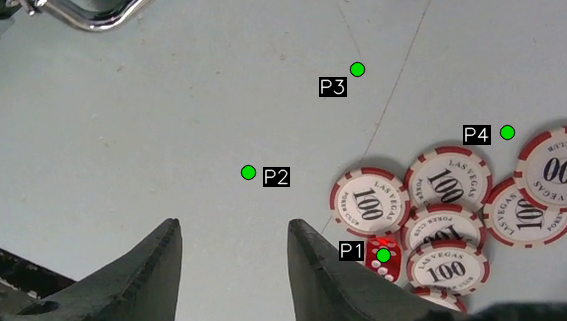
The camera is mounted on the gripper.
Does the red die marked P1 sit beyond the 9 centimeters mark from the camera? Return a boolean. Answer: True
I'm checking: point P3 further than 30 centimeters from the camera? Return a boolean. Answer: False
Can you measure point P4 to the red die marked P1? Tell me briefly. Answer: ~8.1 centimeters
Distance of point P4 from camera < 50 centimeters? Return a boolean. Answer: True
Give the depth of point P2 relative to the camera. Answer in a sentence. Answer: It's roughly 23.3 centimeters from the lens.
